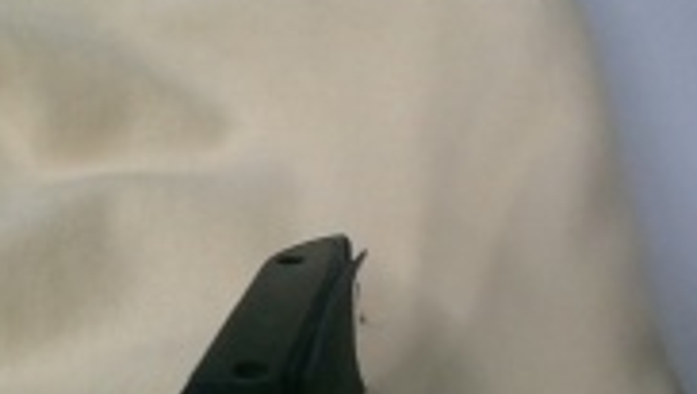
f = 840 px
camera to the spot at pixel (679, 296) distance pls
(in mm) approximately 113 millimetres
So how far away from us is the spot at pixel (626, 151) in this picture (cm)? approximately 14.8 centimetres
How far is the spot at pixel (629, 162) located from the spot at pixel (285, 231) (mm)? approximately 62 millimetres
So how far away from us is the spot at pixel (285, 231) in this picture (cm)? approximately 14.8 centimetres
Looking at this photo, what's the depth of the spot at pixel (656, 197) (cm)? approximately 13.9 centimetres
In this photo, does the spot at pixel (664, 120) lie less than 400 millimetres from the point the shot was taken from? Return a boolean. true
